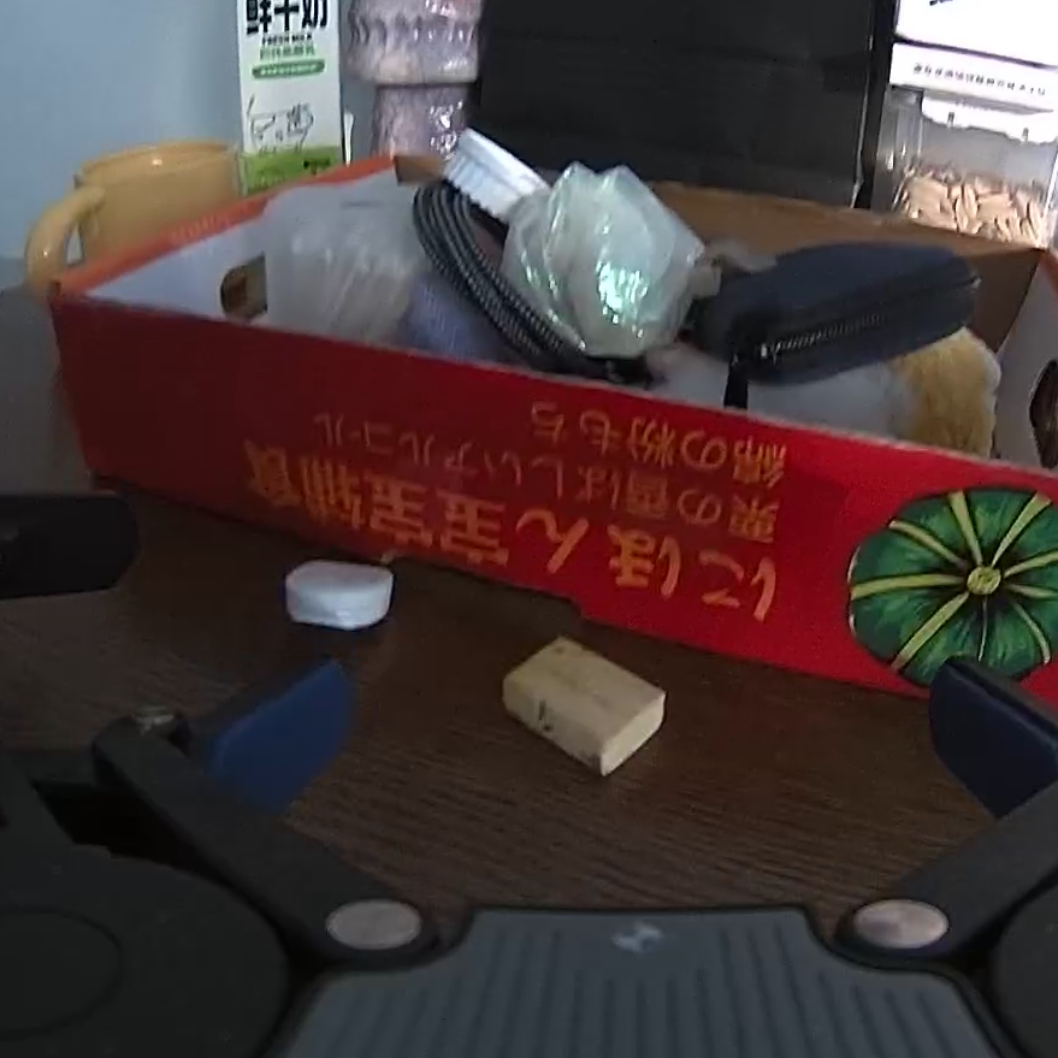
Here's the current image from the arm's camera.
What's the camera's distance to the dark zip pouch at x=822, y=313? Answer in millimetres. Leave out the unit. 217
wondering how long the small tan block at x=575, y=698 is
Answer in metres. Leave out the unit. 0.034
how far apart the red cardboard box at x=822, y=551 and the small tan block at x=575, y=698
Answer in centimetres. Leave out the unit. 6.5
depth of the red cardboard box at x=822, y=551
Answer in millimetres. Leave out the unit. 200
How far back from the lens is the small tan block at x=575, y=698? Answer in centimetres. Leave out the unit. 19.4
